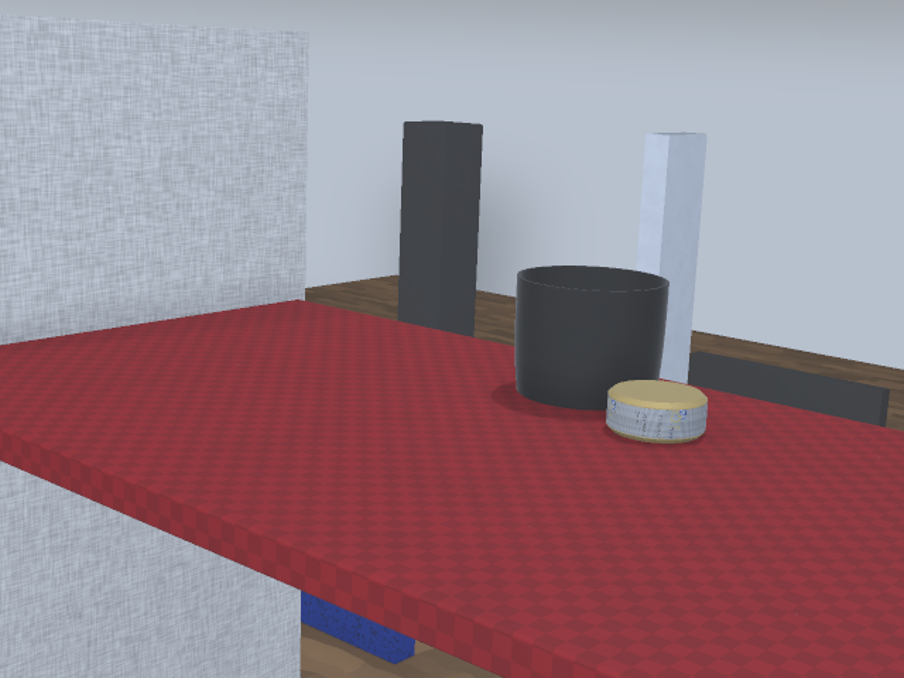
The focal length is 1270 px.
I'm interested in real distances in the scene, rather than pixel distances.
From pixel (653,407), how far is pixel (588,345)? 109 mm
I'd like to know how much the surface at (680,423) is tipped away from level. 90°
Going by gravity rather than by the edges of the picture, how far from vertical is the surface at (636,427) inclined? 0°
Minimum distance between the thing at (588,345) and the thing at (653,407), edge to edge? 20 mm
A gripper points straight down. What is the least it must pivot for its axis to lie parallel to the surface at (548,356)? 3°
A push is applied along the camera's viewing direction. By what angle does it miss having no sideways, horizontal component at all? 78°
